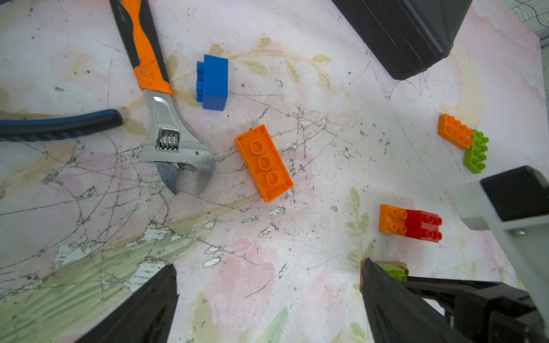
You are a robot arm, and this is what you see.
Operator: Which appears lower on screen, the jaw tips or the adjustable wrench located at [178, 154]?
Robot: The jaw tips.
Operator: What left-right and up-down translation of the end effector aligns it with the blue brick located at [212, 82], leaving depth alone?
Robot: Left by 0.047 m, then up by 0.075 m.
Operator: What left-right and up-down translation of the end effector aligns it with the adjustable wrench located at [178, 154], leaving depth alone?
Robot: Left by 0.074 m, then up by 0.026 m.
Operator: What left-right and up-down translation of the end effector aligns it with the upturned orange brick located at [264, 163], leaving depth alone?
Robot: Left by 0.006 m, then up by 0.008 m.
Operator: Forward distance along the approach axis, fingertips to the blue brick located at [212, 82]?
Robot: About 0.103 m.
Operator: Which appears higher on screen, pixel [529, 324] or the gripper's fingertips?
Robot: The gripper's fingertips.
